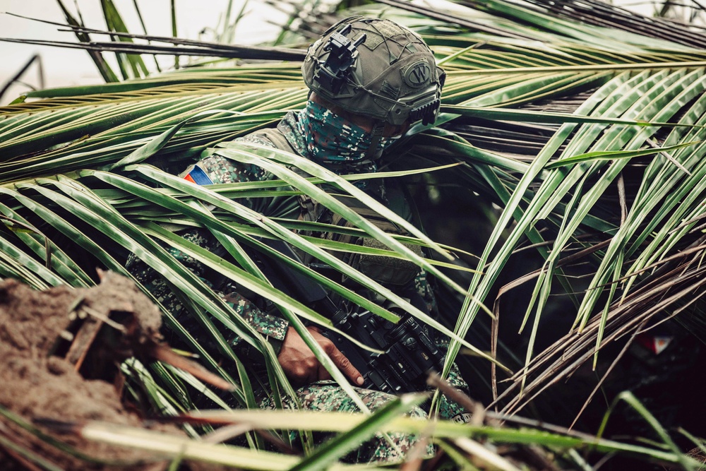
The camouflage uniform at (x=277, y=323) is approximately 0.4 meters in width.
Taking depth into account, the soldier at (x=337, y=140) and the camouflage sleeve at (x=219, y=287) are 0.4 meters apart.
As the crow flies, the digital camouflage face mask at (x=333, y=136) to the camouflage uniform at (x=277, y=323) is 0.4 meters.
